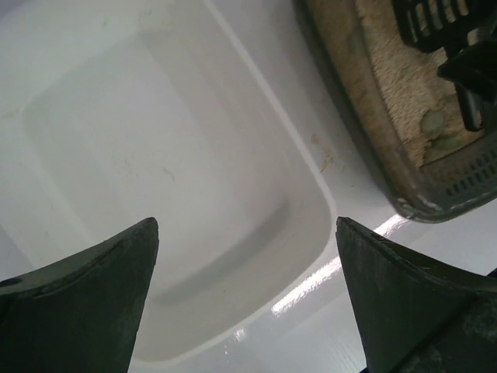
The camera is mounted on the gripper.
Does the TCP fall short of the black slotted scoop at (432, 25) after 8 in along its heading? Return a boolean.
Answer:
true
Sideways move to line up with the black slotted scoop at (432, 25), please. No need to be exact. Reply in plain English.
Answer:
For the black slotted scoop at (432, 25): 8 in to the right.
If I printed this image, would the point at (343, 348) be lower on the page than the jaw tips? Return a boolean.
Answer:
True.
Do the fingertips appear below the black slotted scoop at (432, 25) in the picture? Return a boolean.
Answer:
True.
